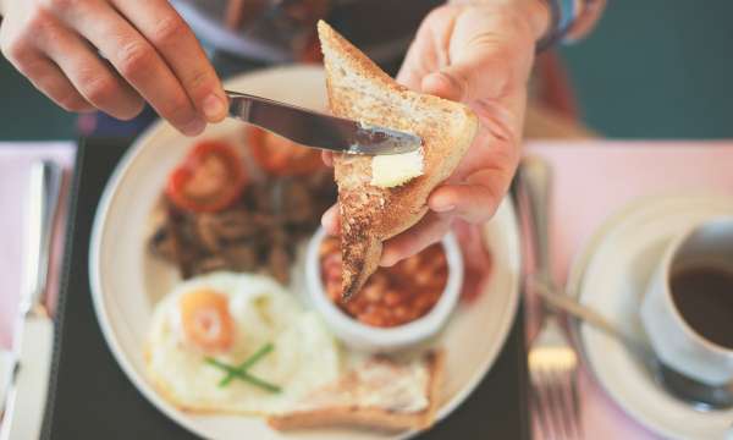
which farther the chopped chive garnish at (243, 369) vs the toasted bread crust at (354, 172):
The chopped chive garnish.
depth margin the white ramekin at (384, 334) over the table knife at (319, 127):
9.5 cm.
the pat of butter depth (from camera):
50.9 cm.
the fried egg depth:
61.8 cm.
